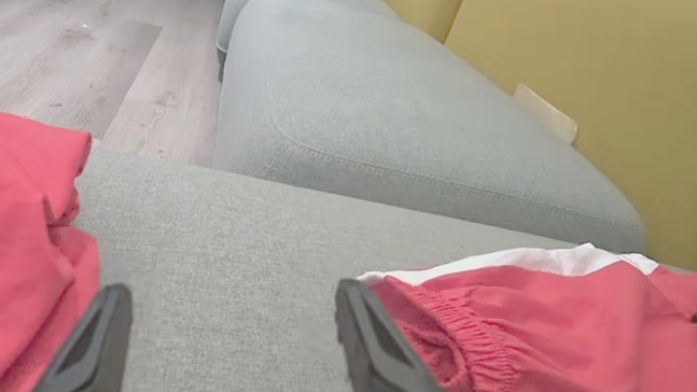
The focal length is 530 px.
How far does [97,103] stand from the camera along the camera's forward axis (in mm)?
1340

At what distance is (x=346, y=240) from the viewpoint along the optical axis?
1.209ft

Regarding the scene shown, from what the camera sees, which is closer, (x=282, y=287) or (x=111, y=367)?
(x=111, y=367)

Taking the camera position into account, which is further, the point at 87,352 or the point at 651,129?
the point at 651,129

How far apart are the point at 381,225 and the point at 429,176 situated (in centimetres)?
27.1

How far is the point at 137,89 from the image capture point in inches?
59.63

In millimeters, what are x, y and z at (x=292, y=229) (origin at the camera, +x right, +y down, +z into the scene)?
(-38, 23, 359)

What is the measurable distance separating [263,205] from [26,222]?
217mm

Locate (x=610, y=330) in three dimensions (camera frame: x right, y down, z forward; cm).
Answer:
(13.5, 7.1, 30.2)

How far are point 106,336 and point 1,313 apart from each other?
11.8cm

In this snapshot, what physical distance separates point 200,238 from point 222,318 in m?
0.071

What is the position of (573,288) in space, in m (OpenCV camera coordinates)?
(0.135, 0.058, 0.351)

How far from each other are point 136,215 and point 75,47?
5.383 feet

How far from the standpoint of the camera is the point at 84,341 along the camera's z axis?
3.10 inches

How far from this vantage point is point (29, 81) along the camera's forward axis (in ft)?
4.329

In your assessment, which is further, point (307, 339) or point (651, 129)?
point (651, 129)

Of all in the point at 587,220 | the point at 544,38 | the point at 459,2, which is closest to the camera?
the point at 587,220

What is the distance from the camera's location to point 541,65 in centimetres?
121.4

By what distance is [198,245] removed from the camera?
0.302 metres

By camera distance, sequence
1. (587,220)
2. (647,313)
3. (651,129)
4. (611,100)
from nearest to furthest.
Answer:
(647,313), (587,220), (651,129), (611,100)

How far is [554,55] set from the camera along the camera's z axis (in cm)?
118.5

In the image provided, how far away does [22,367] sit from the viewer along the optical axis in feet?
0.531

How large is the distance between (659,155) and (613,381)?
0.717 metres
